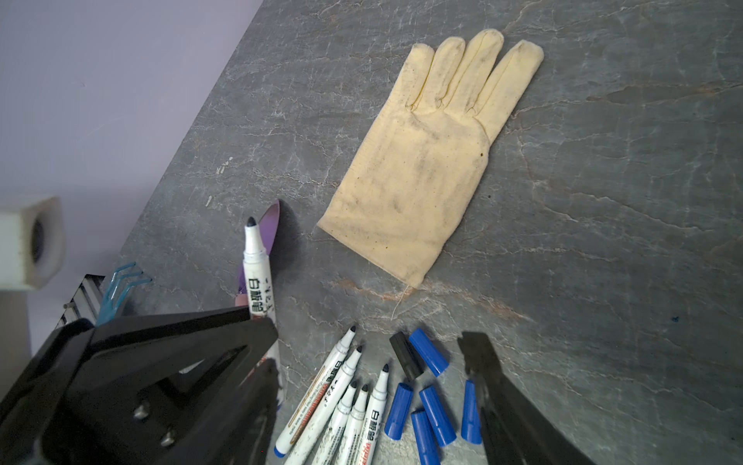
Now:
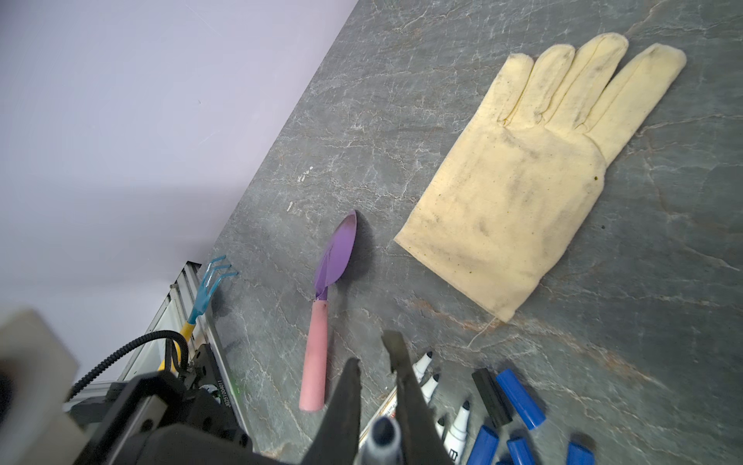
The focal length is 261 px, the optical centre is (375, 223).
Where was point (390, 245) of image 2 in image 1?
[314, 230]
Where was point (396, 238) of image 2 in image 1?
[319, 223]
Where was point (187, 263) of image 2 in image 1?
[86, 276]
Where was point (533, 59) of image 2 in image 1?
[433, 50]
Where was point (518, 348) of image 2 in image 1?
[428, 309]
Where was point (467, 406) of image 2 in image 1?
[386, 369]
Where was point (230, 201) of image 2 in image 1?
[137, 200]
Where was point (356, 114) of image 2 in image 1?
[277, 100]
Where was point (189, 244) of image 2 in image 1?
[89, 255]
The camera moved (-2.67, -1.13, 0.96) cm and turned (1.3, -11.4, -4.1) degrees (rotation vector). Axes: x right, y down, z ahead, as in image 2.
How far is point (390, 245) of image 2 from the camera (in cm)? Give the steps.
Same point in image 1: (314, 230)
Lens distortion: small
Without the rotation = (314, 230) rotated by (-1.3, 11.4, 4.1) degrees = (366, 233)
Shift in x = 366 − 390 = -24 px
Pixels from centre = 366 − 375 = -9 px
Depth = (focal length × move right − pixels from centre × move ahead) / shift = (261 × (-2.67) − (-9) × 0.96) / (-24) = (-696.87 − (-8.64)) / (-24) = -688.23 / (-24) = 28.7 cm
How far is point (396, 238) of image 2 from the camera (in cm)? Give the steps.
Same point in image 1: (319, 223)
Lens distortion: small
Without the rotation = (319, 223) rotated by (-1.3, 11.4, 4.1) degrees = (372, 227)
Shift in x = 372 − 396 = -24 px
Pixels from centre = 372 − 375 = -3 px
Depth = (focal length × move right − pixels from centre × move ahead) / shift = (261 × (-2.67) − (-3) × 0.96) / (-24) = (-696.87 − (-2.88)) / (-24) = -693.99 / (-24) = 28.9 cm
